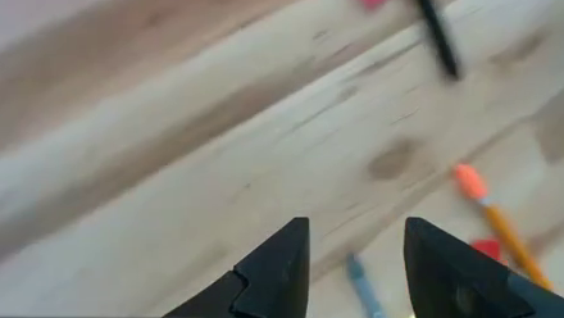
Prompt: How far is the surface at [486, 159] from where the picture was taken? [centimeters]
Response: 26.2

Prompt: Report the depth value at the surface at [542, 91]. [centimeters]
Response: 27.2

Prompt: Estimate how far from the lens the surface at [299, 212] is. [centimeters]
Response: 23.9

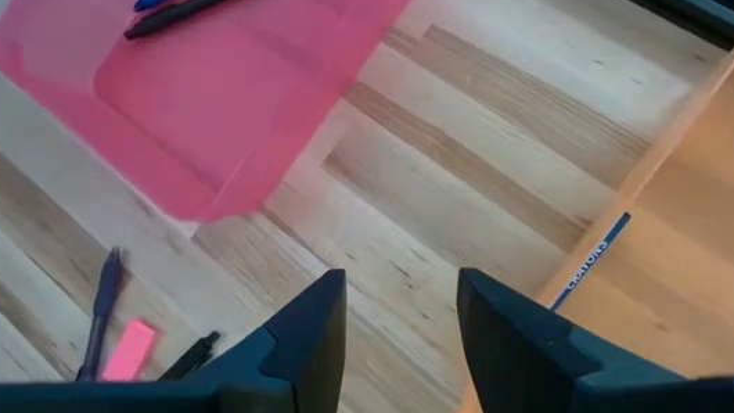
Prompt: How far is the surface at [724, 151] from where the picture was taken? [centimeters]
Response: 24.4

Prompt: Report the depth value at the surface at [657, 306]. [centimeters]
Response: 24.2

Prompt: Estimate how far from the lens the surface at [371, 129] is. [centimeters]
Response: 28.2

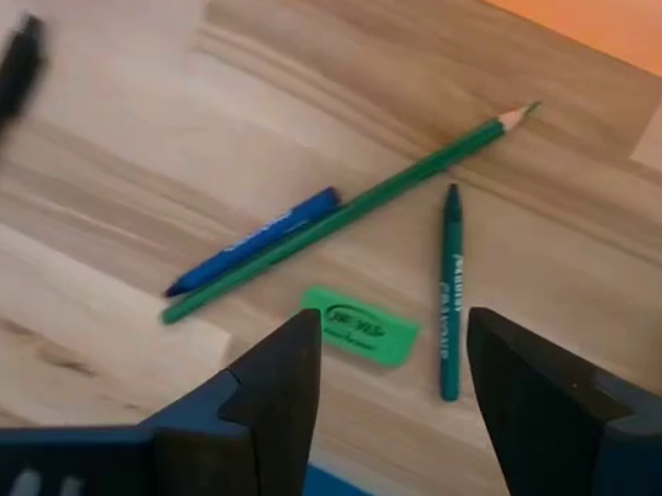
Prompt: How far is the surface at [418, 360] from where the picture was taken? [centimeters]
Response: 19.8

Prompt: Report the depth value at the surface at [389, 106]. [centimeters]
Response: 17.9

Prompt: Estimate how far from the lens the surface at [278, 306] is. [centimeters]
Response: 20.4

